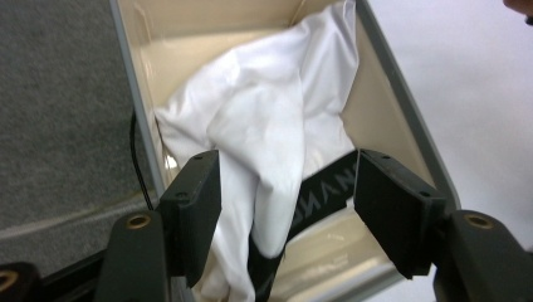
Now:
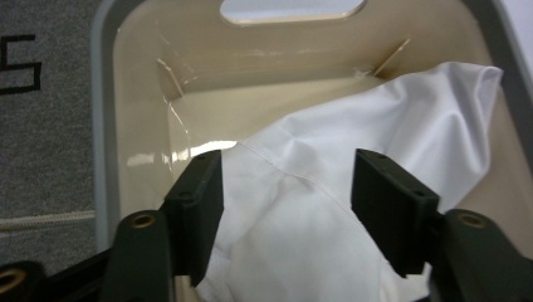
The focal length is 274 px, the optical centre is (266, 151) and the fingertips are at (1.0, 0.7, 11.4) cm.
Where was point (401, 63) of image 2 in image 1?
[305, 13]
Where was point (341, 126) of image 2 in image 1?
[271, 54]
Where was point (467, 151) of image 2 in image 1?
[346, 56]
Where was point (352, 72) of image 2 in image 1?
[275, 24]
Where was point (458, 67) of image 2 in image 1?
[334, 5]
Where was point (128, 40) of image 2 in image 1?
out of view
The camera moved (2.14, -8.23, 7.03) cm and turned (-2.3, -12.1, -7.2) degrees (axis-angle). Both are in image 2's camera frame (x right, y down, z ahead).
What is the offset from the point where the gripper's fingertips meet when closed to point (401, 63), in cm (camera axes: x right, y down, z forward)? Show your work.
Same point in image 1: (305, 13)
Lens distortion: small
Corrected for the turn = (305, 13) rotated by (2.3, 12.1, 7.2) degrees = (388, 0)
Shift in y = 0 − 63 = -63 px
Pixels from centre = 0 − 151 = -151 px
Depth = (focal length × move down − pixels from centre × move ahead) ÷ shift = (274 × (-8.23) − (-151) × 7.03) ÷ (-63) = (-2255.02 − (-1061.53)) ÷ (-63) = -1193.49 ÷ (-63) = 18.9 cm
Right of the camera = (x − centre x) × depth ÷ focal length = (401 − 266) × 18.9 ÷ 274 = 9.3 cm
Down from the camera = (y − centre y) × depth ÷ focal length = (63 − 151) × 18.9 ÷ 274 = -6.1 cm
Offset = (right, down, depth) − fingertips = (9.3, -6.1, 18.9) − (1.0, 0.7, 11.4) = (8.3, -6.8, 7.5) cm
Would closing now pinch that exact spot? no
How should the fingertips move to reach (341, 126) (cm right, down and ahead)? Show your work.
Same point in image 1: (271, 54)
Lens distortion: small
Corrected for the turn = (271, 54) rotated by (2.3, 12.1, 7.2) degrees = (344, 43)
Shift in y = 43 − 126 = -83 px
Pixels from centre = 43 − 151 = -108 px
Depth = (focal length × move down − pixels from centre × move ahead) ÷ shift = (274 × (-8.23) − (-108) × 7.03) ÷ (-83) = (-2255.02 − (-759.24)) ÷ (-83) = -1495.78 ÷ (-83) = 18.0 cm
Right of the camera = (x − centre x) × depth ÷ focal length = (341 − 266) × 18.0 ÷ 274 = 4.9 cm
Down from the camera = (y − centre y) × depth ÷ focal length = (126 − 151) × 18.0 ÷ 274 = -1.6 cm
Offset = (right, down, depth) − fingertips = (4.9, -1.6, 18.0) − (1.0, 0.7, 11.4) = (3.9, -2.3, 6.6) cm
Would closing now pinch that exact spot? no
